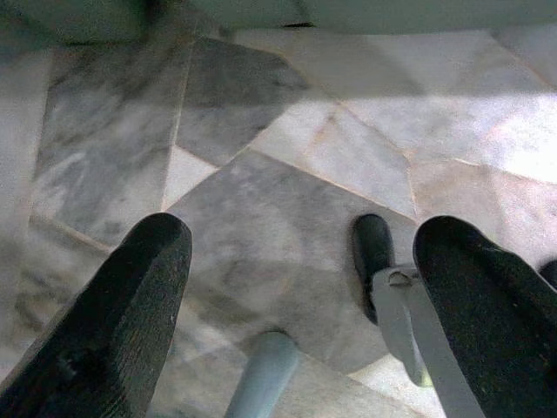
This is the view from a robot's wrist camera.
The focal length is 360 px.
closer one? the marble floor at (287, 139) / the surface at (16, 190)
the marble floor at (287, 139)

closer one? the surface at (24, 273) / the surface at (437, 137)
the surface at (437, 137)

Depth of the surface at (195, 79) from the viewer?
66.6 cm

